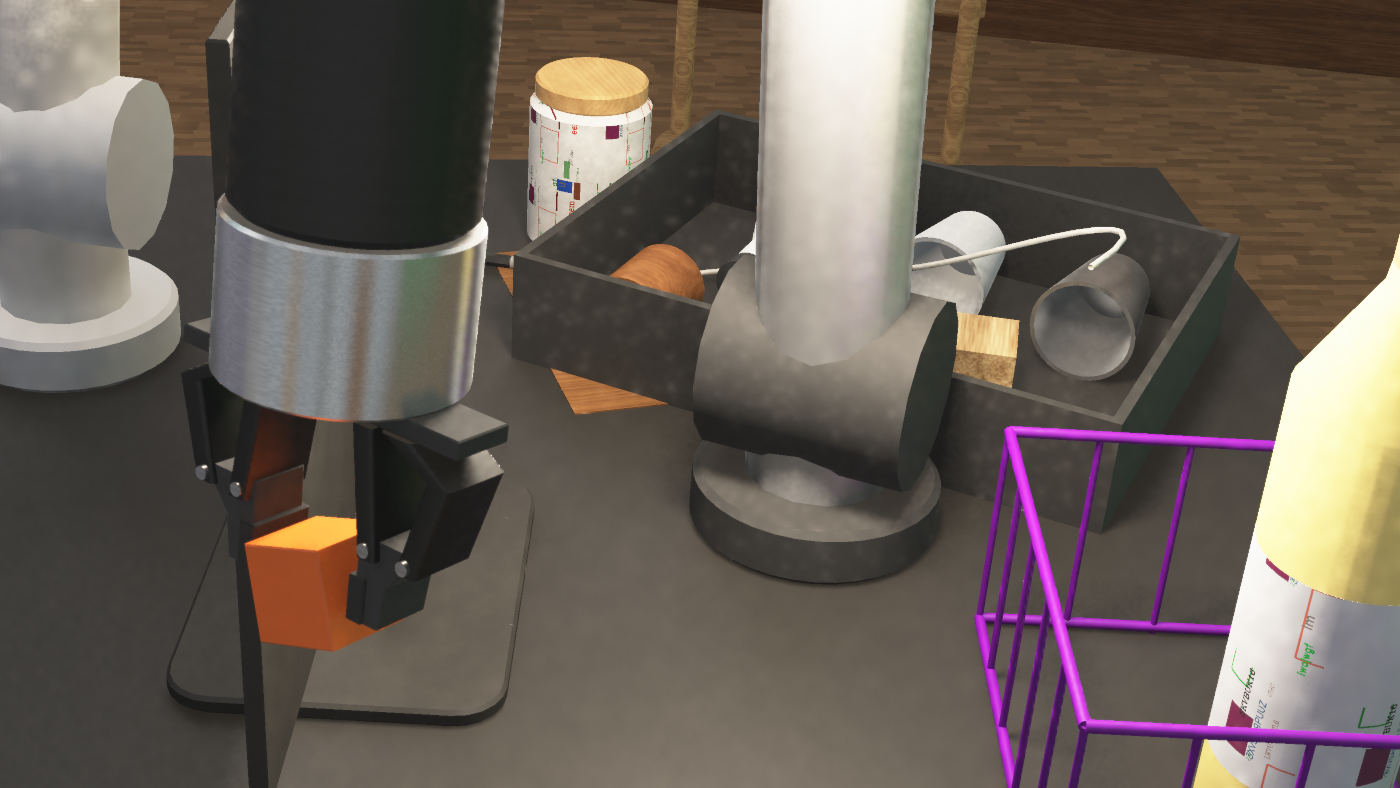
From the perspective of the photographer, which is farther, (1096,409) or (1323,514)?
(1096,409)

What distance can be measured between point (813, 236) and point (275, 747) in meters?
0.384

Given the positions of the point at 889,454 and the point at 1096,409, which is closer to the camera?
the point at 889,454

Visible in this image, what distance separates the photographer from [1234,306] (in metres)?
1.468

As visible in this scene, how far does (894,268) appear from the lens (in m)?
1.062

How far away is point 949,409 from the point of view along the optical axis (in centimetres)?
120.1

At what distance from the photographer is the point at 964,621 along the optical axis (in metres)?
1.107

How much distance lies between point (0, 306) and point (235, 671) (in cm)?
38.6

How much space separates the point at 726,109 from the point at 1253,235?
3.579 ft

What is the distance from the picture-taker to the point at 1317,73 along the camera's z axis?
460.1 cm

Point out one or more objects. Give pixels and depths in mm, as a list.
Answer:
- jar (583, 134): 1407 mm
- block (306, 584): 600 mm

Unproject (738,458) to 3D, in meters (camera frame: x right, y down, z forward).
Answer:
(0.022, 0.037, 1.173)

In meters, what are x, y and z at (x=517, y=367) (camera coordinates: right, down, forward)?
(-0.119, -0.017, 1.321)

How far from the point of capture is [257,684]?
0.793 m

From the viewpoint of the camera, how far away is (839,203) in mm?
1024

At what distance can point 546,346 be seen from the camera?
131.5cm

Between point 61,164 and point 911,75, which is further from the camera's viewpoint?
point 61,164

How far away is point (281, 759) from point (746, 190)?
792 millimetres
